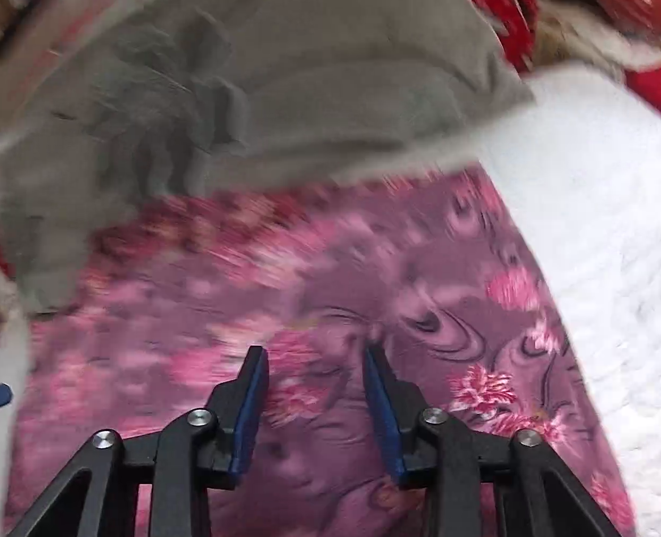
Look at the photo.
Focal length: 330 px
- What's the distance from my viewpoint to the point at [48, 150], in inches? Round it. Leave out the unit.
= 8
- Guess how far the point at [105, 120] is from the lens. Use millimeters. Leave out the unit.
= 202
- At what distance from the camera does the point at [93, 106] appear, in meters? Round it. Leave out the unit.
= 0.20
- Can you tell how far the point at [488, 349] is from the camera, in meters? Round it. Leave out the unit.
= 0.12
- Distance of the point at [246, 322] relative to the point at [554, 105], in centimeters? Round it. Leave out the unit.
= 30
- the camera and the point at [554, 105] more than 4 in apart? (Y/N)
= Y
